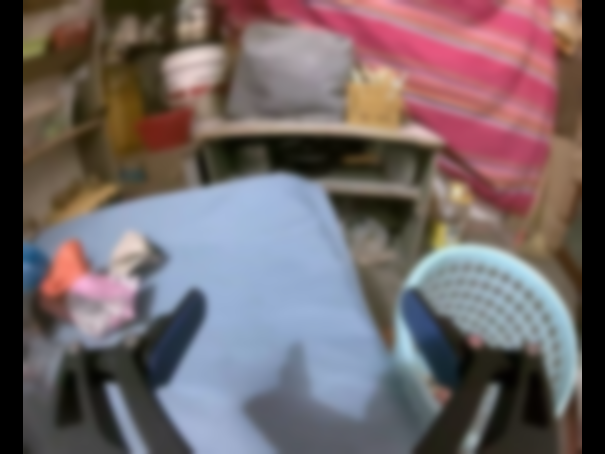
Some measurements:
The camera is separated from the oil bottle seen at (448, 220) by 87.1 cm.
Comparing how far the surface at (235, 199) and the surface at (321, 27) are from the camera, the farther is the surface at (321, 27).
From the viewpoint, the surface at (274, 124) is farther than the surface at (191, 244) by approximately 39.9 cm.
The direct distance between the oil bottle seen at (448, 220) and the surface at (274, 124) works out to 78.8 cm.
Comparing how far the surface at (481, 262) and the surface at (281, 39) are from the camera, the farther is the surface at (281, 39).
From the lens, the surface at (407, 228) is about 84.4 cm away.
